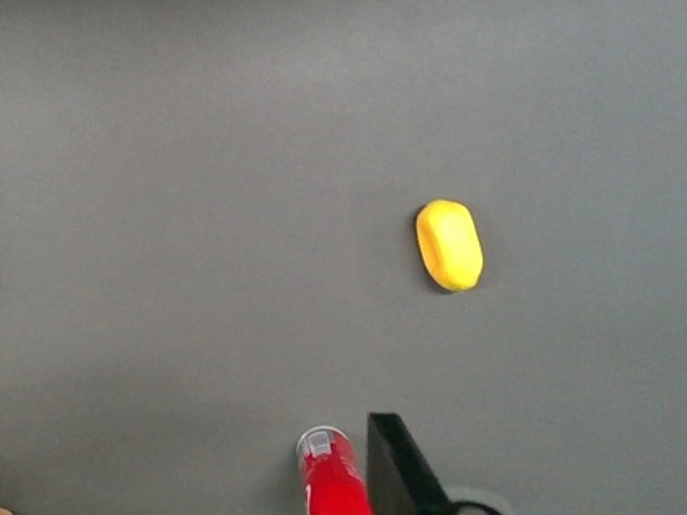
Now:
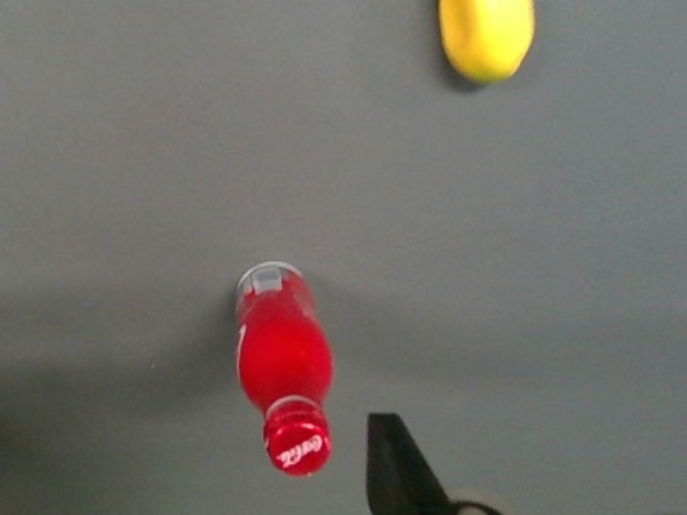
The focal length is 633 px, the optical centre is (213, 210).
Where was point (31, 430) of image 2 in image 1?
out of view
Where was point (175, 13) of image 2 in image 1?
[236, 260]
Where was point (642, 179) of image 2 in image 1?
[581, 340]
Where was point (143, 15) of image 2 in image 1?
[213, 263]
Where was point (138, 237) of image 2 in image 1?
[221, 416]
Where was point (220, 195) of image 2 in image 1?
[277, 380]
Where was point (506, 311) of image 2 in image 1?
[498, 446]
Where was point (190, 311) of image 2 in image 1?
[263, 466]
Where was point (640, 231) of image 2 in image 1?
[587, 378]
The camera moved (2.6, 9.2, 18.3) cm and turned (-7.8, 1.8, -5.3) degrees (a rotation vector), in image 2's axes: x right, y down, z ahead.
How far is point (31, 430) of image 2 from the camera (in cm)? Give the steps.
In image 1: out of view, so can't triangulate
Estimated depth ≈ 45.8 cm
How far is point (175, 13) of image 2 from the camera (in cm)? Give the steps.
In image 1: (236, 260)
Lens distortion: small
Without the rotation = (236, 260) rotated by (7.8, -1.8, 5.3) degrees = (215, 175)
Parallax in y = 175 − 13 = 162 px
Pixels from centre = 175 − 210 = -35 px
Depth = (focal length × move down − pixels from centre × move ahead) ÷ parallax = (633 × 9.2 − (-35) × 18.3) ÷ 162 = (5823.6 − (-640.5)) ÷ 162 = 6464.1 ÷ 162 = 39.9 cm
